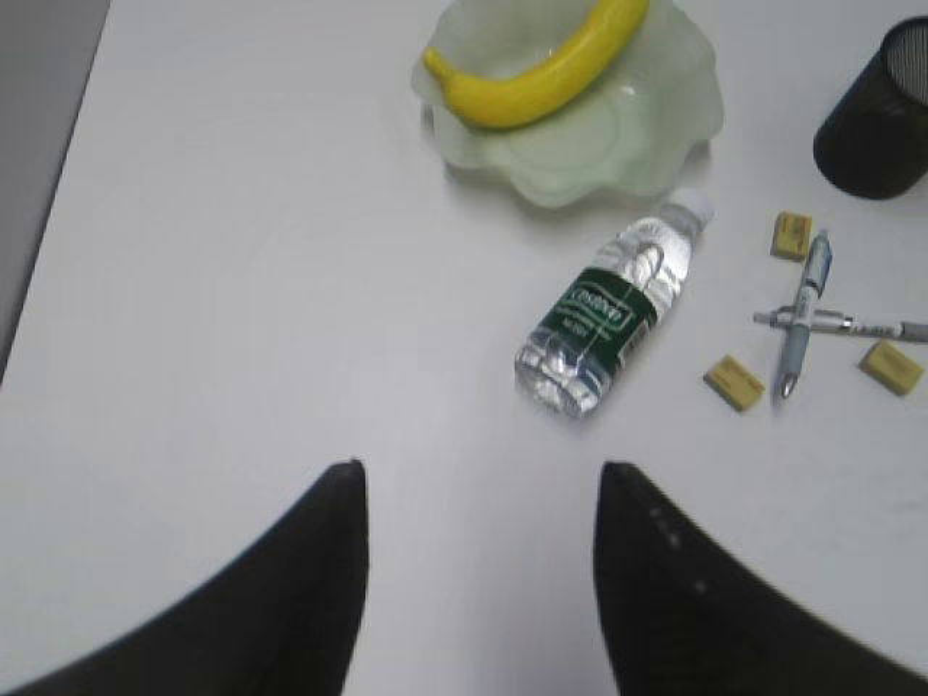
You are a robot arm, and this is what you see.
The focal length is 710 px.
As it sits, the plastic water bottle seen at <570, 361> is 2.2 inches tall.
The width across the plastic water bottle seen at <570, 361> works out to 2.2 inches.
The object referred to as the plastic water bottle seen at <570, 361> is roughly 6.9 inches long.
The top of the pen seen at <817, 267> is 1.2 inches above the work surface.
